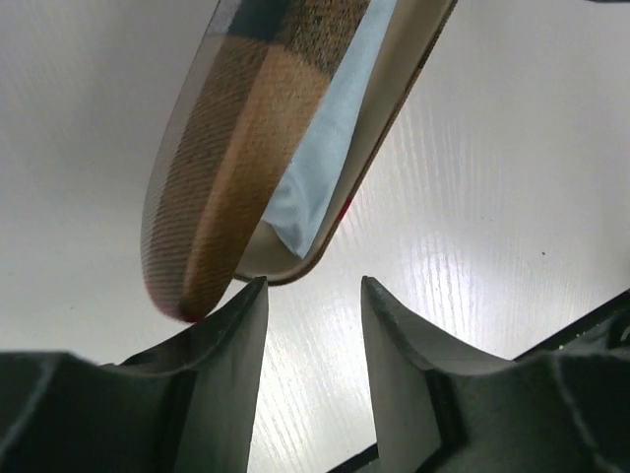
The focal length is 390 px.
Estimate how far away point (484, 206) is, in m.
0.22
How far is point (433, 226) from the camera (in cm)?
21.2
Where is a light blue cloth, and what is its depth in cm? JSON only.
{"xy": [298, 204], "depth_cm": 15.8}
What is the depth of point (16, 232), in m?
0.13
